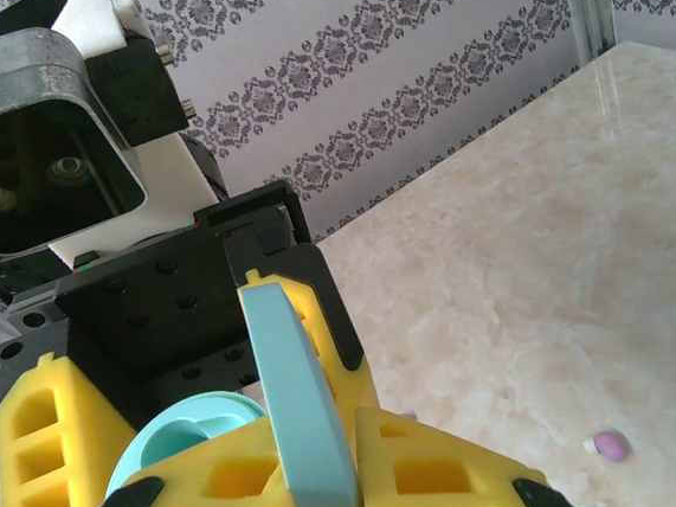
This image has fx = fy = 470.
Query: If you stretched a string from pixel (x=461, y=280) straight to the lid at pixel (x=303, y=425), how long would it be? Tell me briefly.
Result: About 48.4 cm apart.
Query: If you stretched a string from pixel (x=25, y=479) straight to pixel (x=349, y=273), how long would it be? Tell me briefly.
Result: About 53.6 cm apart.
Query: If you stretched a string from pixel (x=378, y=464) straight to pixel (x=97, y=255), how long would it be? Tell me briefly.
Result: About 12.1 cm apart.
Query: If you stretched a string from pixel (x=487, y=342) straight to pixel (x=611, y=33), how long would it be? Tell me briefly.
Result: About 55.8 cm apart.
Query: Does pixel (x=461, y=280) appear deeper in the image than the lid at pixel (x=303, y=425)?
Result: yes
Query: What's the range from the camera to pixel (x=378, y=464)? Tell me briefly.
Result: It's roughly 6.8 cm from the lens.
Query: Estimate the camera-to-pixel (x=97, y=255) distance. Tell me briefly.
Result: I'd estimate 15.0 cm.
